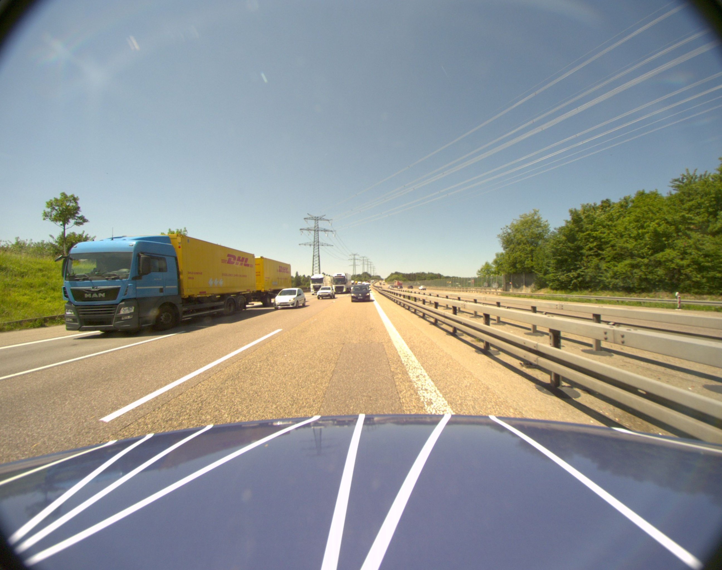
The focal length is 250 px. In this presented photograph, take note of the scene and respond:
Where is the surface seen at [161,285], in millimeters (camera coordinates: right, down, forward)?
(-7711, -103, 9734)

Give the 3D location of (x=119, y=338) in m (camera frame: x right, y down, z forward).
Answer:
(-8.84, 1.84, 9.21)

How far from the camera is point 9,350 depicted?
25.7ft

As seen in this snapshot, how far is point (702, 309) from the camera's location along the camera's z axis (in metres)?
18.9

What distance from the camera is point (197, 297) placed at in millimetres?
11781

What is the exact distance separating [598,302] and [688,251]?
290 inches

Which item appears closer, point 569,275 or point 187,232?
point 187,232

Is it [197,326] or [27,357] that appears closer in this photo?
[27,357]

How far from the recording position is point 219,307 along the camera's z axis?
1396cm

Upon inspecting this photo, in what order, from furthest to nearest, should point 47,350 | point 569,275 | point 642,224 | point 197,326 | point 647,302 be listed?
point 569,275 > point 642,224 > point 647,302 > point 197,326 > point 47,350

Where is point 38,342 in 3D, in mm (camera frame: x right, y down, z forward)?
(-11381, 1928, 8917)

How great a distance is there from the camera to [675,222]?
23.4 metres

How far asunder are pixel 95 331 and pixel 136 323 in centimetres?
125

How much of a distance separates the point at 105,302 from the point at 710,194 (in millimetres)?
41800

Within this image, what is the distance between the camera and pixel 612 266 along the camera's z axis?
28981mm

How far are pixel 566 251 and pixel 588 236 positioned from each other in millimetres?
2755

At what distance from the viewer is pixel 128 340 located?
343 inches

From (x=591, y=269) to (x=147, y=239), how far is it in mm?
40567

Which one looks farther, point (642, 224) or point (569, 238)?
point (569, 238)

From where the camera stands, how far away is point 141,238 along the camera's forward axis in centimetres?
1066

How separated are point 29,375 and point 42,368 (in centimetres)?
67

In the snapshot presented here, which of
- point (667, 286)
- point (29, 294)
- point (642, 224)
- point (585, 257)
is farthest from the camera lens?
point (585, 257)

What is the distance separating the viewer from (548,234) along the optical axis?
41.0 metres
